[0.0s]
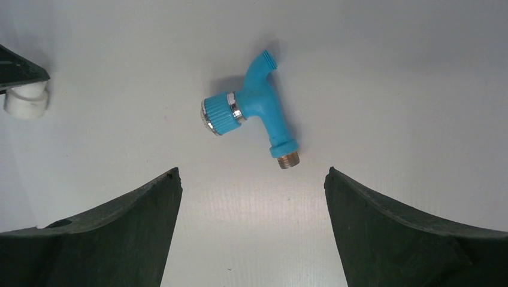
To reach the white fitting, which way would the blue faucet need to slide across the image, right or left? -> left
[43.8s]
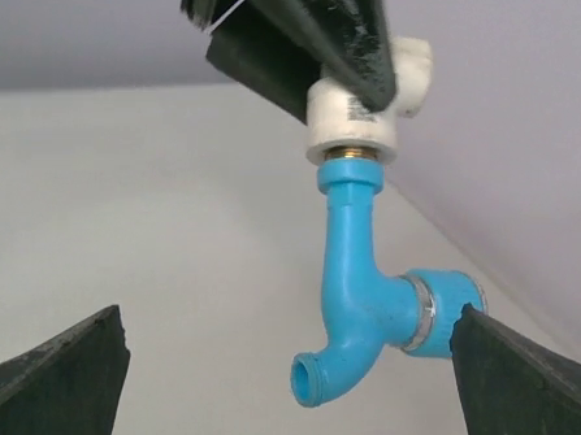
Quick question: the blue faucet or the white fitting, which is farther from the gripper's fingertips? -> the white fitting
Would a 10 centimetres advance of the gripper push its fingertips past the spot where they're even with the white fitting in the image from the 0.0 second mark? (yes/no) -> no
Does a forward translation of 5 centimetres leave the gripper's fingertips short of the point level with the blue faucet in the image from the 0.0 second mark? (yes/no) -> yes
